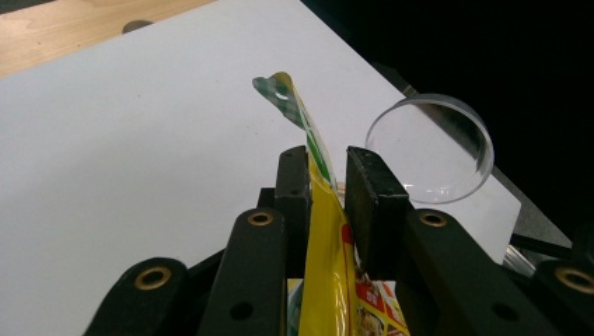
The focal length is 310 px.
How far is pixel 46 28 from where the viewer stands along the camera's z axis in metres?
0.328

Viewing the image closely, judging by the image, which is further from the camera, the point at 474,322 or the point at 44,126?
the point at 44,126

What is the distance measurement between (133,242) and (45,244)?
0.195 ft

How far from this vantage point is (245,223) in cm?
7.3

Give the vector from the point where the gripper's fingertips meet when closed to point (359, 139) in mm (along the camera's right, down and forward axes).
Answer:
(69, -39, 276)

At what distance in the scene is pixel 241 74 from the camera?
1.201 feet

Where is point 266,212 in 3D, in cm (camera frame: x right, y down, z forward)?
(-0.8, 1.1, 7.7)

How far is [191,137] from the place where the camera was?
307 millimetres

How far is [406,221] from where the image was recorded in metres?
0.075

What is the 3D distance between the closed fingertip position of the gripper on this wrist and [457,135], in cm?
12.5

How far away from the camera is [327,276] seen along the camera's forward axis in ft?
0.277

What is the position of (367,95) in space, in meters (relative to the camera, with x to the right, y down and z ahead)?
(0.100, -0.102, 0.429)

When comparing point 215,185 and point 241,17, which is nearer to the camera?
point 215,185

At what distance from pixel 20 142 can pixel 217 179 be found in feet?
0.536

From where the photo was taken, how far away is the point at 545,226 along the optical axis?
4.283 feet

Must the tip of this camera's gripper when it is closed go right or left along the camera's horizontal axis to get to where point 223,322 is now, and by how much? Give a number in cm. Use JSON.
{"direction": "left", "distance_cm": 2.1}

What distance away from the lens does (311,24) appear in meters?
0.458

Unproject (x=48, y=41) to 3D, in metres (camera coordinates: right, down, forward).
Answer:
(-0.266, -0.136, 0.322)

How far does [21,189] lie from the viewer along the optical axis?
23.7cm

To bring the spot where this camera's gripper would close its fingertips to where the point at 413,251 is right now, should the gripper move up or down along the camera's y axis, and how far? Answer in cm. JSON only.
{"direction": "down", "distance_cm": 1.7}

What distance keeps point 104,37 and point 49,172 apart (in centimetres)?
18.6

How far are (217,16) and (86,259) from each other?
32.2cm

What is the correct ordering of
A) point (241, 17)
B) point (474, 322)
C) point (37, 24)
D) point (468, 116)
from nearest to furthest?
point (474, 322), point (468, 116), point (37, 24), point (241, 17)

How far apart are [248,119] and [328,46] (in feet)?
0.633

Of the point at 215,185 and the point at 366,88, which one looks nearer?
the point at 215,185

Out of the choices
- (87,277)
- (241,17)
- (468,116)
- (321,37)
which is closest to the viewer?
(468,116)

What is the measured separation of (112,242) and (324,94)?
289 millimetres
